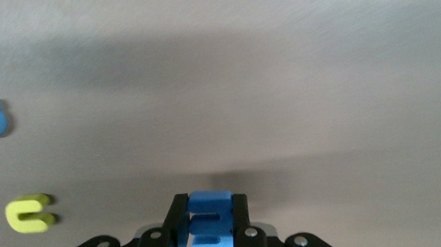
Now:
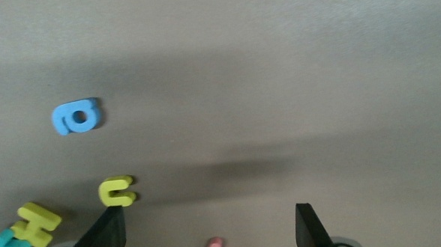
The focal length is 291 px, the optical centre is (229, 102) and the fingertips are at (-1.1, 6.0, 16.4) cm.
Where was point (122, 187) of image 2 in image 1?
[35, 209]
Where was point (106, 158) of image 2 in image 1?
[17, 173]
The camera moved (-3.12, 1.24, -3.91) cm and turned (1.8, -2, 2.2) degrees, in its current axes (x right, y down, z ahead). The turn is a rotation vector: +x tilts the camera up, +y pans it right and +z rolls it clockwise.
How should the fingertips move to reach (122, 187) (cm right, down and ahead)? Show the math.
Same point in image 1: (35, 209)
Lens distortion: small
With the camera's turn undone = (35, 209) rotated by (-1.8, 2, -2.2) degrees = (51, 224)
Shift in x = 51 - 122 = -71 px
Pixels from centre = 51 - 229 = -178 px
Depth = (focal length * move right - pixels from centre * move ahead) / shift = (291 * (-3.12) - (-178) * (-3.91)) / (-71) = (-907.92 - 695.98) / (-71) = -1603.9 / (-71) = 22.6 cm
Right of the camera = (x - centre x) * depth / focal length = (122 - 229) * 22.6 / 291 = -8.3 cm
Down from the camera = (y - centre y) * depth / focal length = (187 - 102) * 22.6 / 291 = 6.6 cm
Offset = (right, down, depth) - fingertips = (-8.3, 6.6, 22.6) - (-1.1, 6.0, 16.4) = (-7.2, 0.6, 6.2) cm
Between the fingers? no
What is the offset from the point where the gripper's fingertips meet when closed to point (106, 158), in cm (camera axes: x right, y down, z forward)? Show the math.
Same point in image 1: (17, 173)
Lens distortion: small
With the camera's turn undone = (17, 173) rotated by (-1.8, 2, -2.2) degrees = (33, 189)
Shift in x = 33 - 106 = -73 px
Pixels from centre = 33 - 229 = -196 px
Depth = (focal length * move right - pixels from centre * move ahead) / shift = (291 * (-3.12) - (-196) * (-3.91)) / (-73) = (-907.92 - 766.36) / (-73) = -1674.28 / (-73) = 22.9 cm
Right of the camera = (x - centre x) * depth / focal length = (106 - 229) * 22.9 / 291 = -9.7 cm
Down from the camera = (y - centre y) * depth / focal length = (158 - 102) * 22.9 / 291 = 4.4 cm
Offset = (right, down, depth) - fingertips = (-9.7, 4.4, 22.9) - (-1.1, 6.0, 16.4) = (-8.6, -1.6, 6.5) cm
Between the fingers? no
